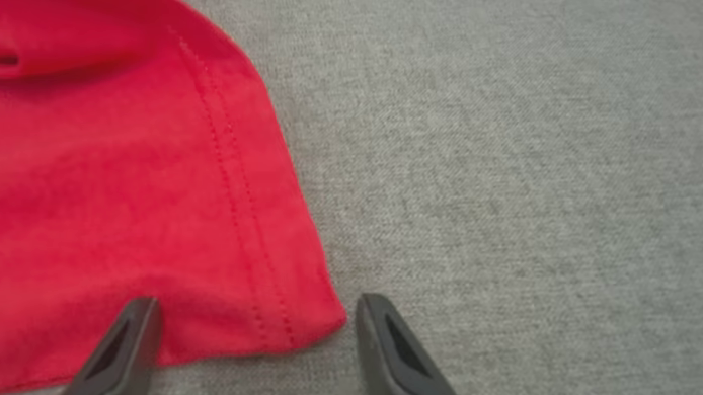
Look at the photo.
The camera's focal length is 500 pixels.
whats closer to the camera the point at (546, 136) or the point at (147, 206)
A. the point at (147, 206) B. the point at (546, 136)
A
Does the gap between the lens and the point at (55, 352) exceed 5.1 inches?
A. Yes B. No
B
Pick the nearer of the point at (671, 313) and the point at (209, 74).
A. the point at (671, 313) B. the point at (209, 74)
A
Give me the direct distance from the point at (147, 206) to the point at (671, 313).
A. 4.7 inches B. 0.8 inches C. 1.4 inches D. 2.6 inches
A
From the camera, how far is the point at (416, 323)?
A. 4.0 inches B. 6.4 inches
A
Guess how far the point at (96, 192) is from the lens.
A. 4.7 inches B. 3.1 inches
A
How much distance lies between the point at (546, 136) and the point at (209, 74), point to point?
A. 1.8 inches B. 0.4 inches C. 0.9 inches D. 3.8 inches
D
